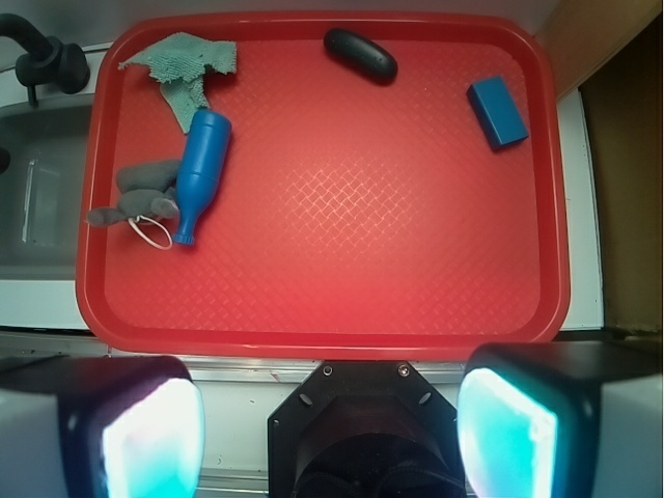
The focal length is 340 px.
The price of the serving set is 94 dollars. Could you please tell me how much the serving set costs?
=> The serving set costs 94 dollars.
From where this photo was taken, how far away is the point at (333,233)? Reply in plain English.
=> The point at (333,233) sits 301 mm from the camera.
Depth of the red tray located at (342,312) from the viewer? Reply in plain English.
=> The picture puts the red tray located at (342,312) at a depth of 295 mm.
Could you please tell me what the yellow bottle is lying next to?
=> The bottle is actually blue, and it is lying next to a grey plush toy.
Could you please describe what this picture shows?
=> A robot gripper is positioned near a red tray holding a teal cloth, a blue bottle, a grey plush toy, a dark rounded object and a blue block, with a sink to the left.
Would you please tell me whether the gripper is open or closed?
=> It is open.
